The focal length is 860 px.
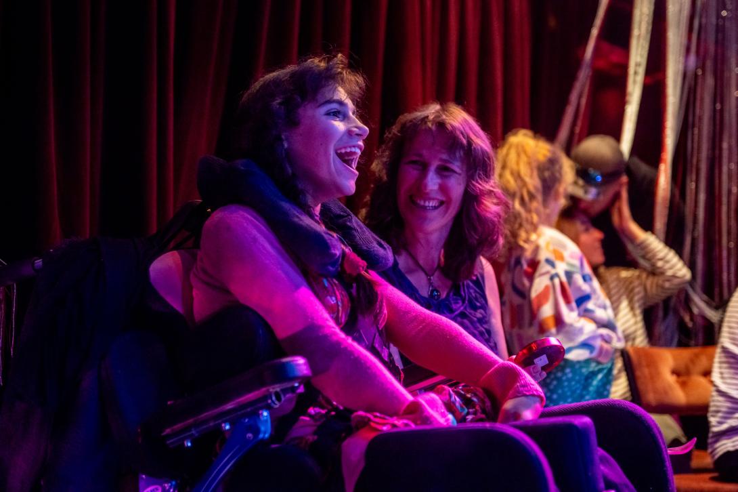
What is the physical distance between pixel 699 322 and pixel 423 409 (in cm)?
275

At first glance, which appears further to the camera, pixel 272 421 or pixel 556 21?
pixel 556 21

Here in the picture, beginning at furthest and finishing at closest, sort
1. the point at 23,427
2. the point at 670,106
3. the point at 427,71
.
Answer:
the point at 670,106 → the point at 427,71 → the point at 23,427

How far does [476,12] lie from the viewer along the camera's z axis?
3.25 metres

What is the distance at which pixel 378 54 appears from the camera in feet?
9.27

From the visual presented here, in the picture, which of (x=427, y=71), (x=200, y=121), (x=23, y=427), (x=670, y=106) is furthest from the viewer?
(x=670, y=106)

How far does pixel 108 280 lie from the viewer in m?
1.44

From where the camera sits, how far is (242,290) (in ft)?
4.52

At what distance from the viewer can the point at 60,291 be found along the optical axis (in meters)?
1.42

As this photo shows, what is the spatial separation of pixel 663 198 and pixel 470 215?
1652 millimetres

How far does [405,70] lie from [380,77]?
0.11 metres

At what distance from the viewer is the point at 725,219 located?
3664 mm

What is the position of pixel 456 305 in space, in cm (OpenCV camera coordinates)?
(23, 16, 227)

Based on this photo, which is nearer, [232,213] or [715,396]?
[232,213]

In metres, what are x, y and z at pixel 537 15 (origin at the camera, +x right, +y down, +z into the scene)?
(0.71, -0.96, 3.60)

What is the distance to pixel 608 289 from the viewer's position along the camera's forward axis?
11.8 ft

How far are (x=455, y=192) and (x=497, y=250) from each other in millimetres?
222

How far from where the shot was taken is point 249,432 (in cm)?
126

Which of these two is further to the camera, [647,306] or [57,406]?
[647,306]

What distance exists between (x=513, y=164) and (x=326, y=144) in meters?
1.45

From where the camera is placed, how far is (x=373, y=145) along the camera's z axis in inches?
110

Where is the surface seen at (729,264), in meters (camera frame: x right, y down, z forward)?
(1.54, 0.08, 3.66)

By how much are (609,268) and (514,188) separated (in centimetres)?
102
